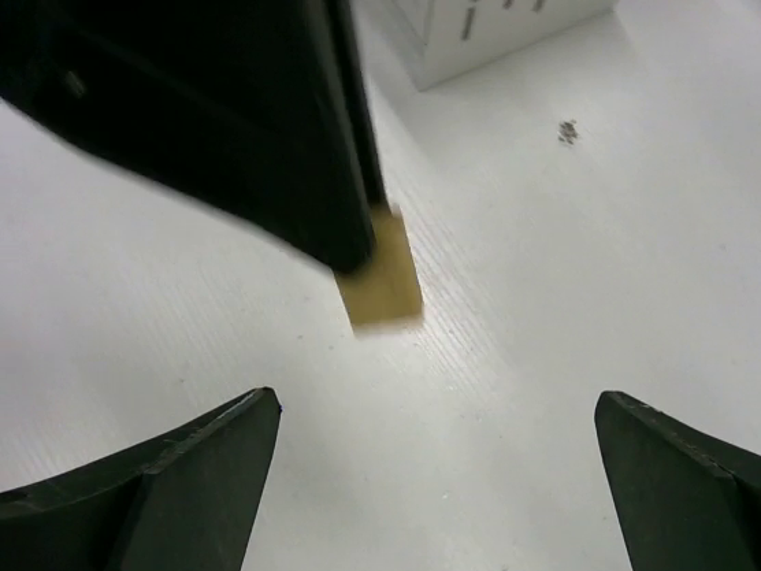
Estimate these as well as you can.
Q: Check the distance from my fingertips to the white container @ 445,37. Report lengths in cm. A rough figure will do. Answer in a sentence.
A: The straight-line distance between the gripper tips and the white container @ 445,37 is 29 cm.
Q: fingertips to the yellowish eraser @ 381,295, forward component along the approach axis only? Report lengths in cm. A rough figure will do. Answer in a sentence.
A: Looking down the gripper's axis, the fingertips are behind the yellowish eraser @ 381,295 by 3 cm.
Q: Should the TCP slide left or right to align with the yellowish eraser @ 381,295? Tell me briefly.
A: Measured against the claw, the yellowish eraser @ 381,295 lies left.
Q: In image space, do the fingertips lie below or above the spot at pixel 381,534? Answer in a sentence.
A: In the picture, the fingertips are above the spot at pixel 381,534.
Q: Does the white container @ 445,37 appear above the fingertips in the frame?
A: Yes.
